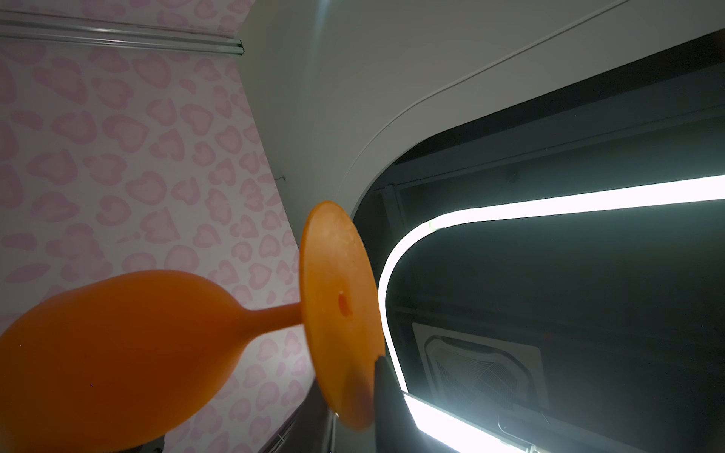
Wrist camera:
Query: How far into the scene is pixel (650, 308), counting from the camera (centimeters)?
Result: The camera is 165.0 cm from pixel (650, 308).
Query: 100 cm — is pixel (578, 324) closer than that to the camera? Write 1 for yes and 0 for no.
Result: 0
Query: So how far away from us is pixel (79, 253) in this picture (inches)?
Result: I'd estimate 19.4 in.
